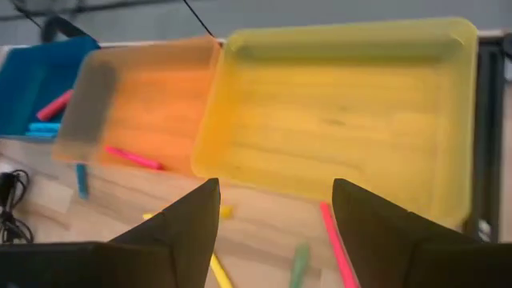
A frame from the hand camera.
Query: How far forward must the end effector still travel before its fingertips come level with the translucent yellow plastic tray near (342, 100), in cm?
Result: 22.3 cm.
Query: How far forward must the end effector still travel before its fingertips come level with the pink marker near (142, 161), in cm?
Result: 26.8 cm.
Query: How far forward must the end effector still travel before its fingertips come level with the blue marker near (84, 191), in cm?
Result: 28.0 cm.
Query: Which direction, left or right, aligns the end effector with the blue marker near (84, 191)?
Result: Left.
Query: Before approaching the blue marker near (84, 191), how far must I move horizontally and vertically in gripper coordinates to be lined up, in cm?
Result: Left: 29.5 cm, down: 16.8 cm.
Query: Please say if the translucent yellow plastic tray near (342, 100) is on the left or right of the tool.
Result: Right.
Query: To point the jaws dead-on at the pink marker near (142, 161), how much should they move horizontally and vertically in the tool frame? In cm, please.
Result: Left: 18.1 cm, down: 10.6 cm.
